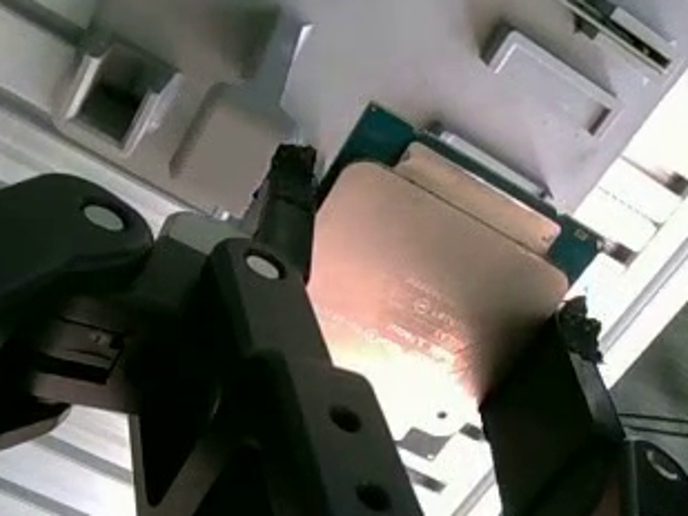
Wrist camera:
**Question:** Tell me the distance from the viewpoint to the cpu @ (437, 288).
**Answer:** ~14.3cm

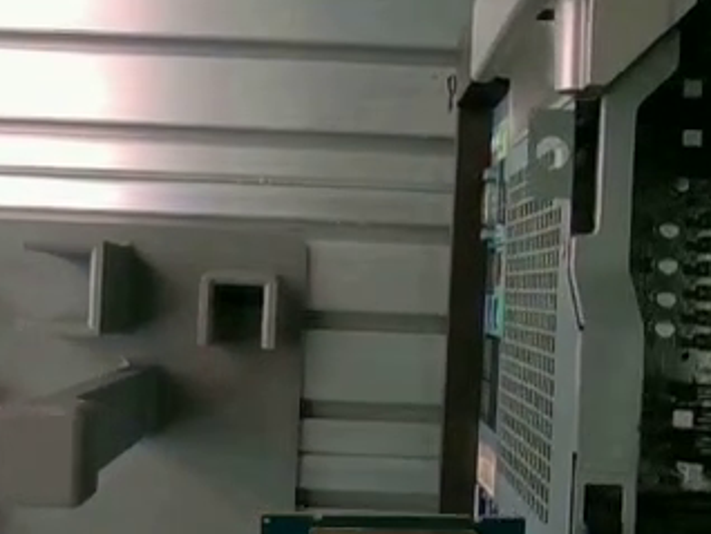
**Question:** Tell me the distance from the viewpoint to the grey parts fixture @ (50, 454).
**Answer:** ~24.6cm

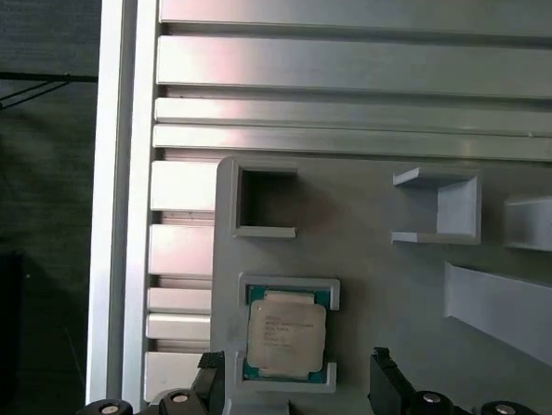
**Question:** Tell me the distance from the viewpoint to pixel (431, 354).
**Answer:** ~22.0cm

